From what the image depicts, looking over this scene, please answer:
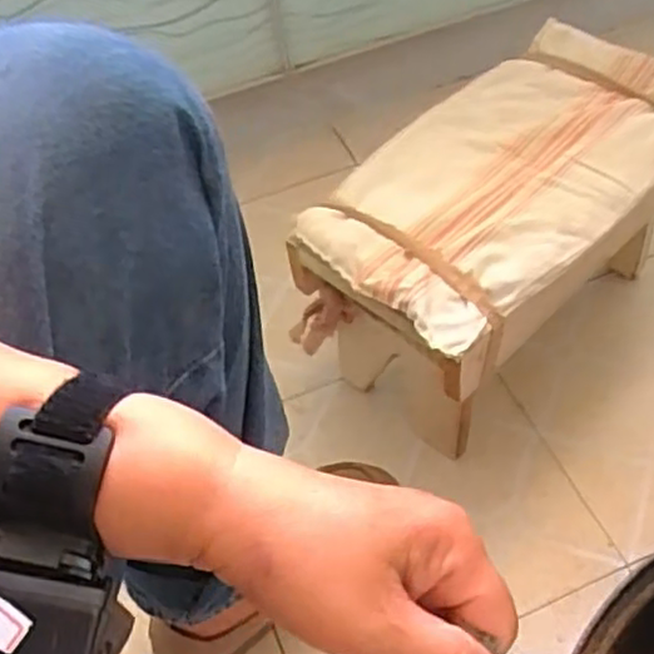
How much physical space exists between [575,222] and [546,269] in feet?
0.190

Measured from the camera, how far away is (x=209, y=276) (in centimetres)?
38.5

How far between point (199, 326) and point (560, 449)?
1.603 feet

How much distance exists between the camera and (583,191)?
65.6cm

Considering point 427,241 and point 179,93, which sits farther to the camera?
point 427,241

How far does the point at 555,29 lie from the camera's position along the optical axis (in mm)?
771

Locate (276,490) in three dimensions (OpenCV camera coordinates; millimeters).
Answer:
(-17, 55, 261)

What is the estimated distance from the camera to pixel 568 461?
753 millimetres

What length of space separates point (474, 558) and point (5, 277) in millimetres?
217

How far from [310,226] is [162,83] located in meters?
0.280

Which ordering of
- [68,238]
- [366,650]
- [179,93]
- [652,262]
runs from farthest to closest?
[652,262] > [179,93] > [68,238] > [366,650]

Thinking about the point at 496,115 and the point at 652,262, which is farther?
the point at 652,262

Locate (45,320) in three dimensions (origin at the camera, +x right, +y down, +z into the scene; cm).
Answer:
(-11.5, -0.1, 34.1)

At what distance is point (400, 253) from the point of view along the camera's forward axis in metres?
0.624

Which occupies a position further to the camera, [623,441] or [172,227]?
[623,441]

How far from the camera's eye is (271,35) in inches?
37.21

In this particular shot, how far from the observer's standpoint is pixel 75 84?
0.359 metres

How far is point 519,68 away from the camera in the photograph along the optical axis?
2.497 feet

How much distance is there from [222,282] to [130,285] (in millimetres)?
54

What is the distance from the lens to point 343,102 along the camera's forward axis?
44.44 inches

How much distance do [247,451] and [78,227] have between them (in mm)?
131

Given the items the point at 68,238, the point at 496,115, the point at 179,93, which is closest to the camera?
the point at 68,238

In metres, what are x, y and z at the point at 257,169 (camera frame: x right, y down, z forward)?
(-0.080, -0.184, 0.993)
